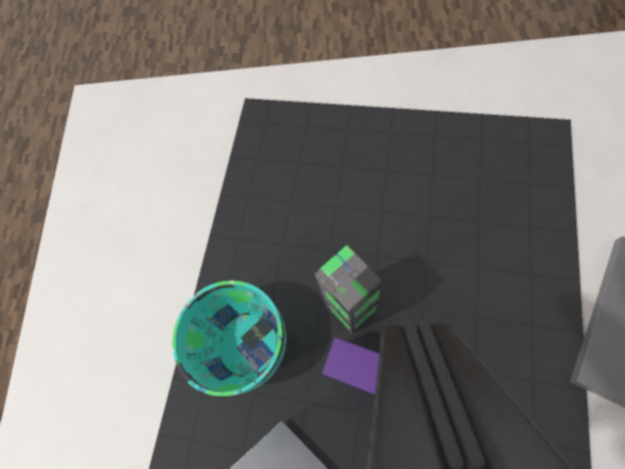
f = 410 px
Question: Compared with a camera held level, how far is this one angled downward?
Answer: 69°

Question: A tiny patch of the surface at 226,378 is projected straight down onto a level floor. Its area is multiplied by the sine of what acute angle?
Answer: 21°

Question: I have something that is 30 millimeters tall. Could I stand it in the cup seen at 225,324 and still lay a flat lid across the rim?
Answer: Yes

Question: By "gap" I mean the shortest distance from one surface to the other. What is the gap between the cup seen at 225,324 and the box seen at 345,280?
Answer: 36 millimeters

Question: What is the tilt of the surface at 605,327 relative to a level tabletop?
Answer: 0°

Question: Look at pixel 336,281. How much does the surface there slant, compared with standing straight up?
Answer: 90°

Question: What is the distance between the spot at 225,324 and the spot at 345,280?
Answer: 154 millimeters

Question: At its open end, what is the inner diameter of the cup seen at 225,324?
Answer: 77 millimeters

